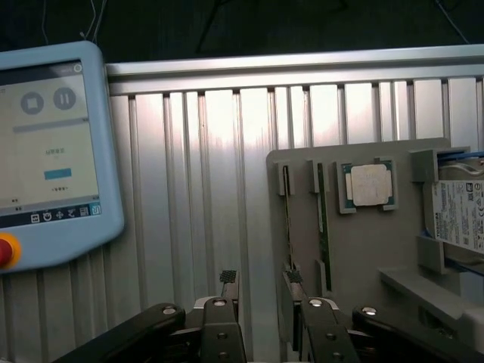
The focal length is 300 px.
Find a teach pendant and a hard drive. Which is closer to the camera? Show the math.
Teach pendant: at (46, 150), depth ≈ 31.1 cm
Hard drive: at (460, 215), depth ≈ 27.0 cm
Compare the depths: 27.0 < 31.1
Closer: hard drive
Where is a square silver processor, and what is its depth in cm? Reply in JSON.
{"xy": [368, 185], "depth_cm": 31.9}
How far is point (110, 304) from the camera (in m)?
0.342
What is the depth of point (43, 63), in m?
0.309
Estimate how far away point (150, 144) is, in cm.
34.1
